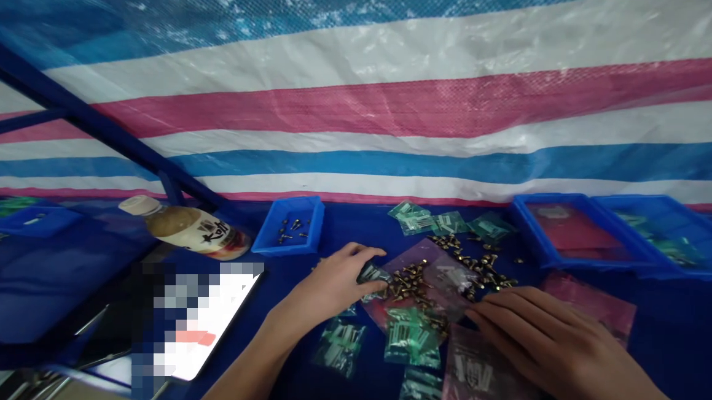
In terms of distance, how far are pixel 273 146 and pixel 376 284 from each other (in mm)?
351

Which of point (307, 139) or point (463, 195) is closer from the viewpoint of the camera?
point (307, 139)

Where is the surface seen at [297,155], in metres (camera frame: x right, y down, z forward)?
(-0.112, -0.113, 0.383)

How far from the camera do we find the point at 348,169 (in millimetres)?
383

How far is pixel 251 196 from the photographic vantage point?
497mm

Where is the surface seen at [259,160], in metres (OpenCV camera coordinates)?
(-0.198, -0.109, 0.416)

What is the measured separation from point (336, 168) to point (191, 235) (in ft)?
0.87

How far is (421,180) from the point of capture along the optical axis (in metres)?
0.36

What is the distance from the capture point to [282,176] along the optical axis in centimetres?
44.6

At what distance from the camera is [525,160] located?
0.847ft

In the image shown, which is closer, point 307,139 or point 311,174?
point 307,139

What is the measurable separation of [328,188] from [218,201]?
0.30m

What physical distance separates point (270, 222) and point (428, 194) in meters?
0.31

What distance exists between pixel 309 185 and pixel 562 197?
0.47 metres

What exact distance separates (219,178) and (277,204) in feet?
0.67

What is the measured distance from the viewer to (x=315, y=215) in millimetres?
357

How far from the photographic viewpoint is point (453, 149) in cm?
24.9

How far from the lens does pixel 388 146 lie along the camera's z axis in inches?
11.40

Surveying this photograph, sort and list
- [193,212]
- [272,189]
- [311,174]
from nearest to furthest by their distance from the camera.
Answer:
1. [193,212]
2. [311,174]
3. [272,189]

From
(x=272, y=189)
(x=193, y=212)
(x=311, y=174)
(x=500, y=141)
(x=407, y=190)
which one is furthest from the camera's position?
(x=272, y=189)

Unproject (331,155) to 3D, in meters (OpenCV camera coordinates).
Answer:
(-0.043, -0.108, 0.359)

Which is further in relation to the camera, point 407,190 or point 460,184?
point 407,190

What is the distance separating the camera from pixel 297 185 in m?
0.45
